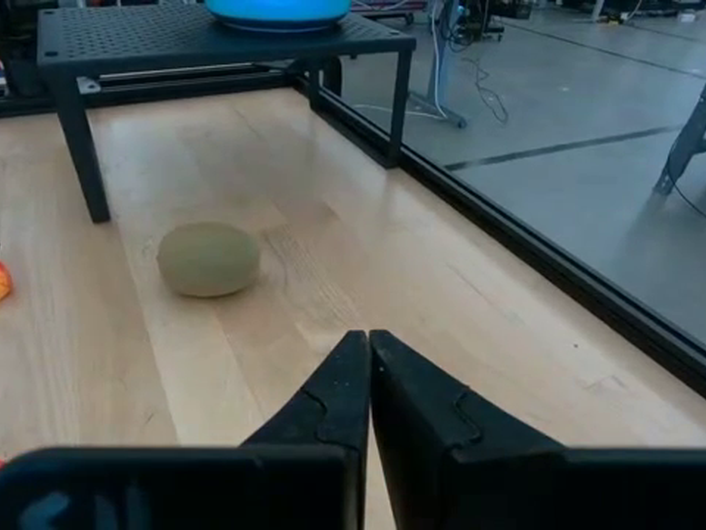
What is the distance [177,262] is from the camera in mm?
319

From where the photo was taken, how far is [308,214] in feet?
1.455

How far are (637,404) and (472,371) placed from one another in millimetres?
98

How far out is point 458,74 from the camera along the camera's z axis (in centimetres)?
407.7

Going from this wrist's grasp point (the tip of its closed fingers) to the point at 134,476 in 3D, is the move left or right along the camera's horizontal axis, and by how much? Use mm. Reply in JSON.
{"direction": "left", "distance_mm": 18}

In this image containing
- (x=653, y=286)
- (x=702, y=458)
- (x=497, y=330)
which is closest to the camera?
(x=702, y=458)

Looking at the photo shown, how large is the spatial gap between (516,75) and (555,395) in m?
4.356

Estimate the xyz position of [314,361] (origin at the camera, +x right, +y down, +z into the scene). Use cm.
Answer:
(-2.5, 6.1, 30.0)

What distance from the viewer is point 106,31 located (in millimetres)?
401

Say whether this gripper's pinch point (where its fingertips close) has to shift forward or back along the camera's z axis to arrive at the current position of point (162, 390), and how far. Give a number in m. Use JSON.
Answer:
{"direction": "forward", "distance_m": 0.161}

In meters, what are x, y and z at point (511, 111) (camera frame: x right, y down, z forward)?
(1.094, -1.072, 3.394)

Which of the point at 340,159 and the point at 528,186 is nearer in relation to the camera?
the point at 340,159

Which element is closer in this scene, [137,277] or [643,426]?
[643,426]

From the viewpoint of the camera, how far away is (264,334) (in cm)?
31.4

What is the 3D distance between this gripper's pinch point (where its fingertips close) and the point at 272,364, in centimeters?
19.7

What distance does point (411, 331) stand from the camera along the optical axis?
0.329 meters

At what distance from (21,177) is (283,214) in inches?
10.88

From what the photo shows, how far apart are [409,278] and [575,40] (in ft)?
18.885

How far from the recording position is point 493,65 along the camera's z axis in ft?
14.022

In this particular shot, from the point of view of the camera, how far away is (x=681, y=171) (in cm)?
245.2

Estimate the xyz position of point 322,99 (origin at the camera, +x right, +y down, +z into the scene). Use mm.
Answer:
(-43, -230, 660)

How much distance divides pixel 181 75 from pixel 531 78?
3995 mm

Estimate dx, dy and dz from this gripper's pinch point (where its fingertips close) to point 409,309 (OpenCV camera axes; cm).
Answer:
(3.8, 1.3, 23.7)

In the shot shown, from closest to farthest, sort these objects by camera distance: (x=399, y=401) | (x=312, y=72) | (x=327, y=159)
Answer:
(x=399, y=401) → (x=327, y=159) → (x=312, y=72)

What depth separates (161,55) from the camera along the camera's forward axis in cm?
35.2

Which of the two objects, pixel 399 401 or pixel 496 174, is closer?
pixel 399 401

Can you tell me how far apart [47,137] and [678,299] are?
2052 millimetres
